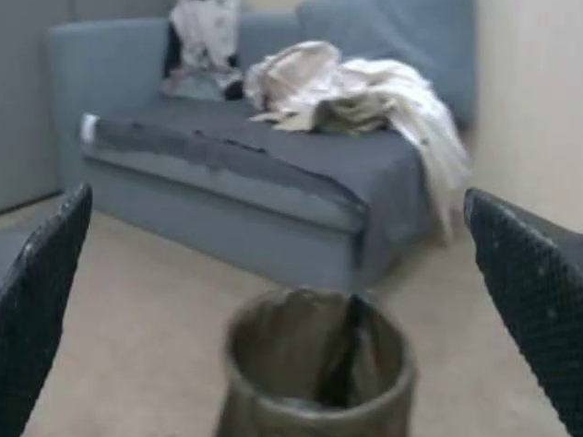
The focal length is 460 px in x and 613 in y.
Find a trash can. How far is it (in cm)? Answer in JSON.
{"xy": [315, 394], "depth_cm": 72.2}
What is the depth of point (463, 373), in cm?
95.8
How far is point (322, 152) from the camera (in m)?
1.241
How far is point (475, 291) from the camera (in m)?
1.218
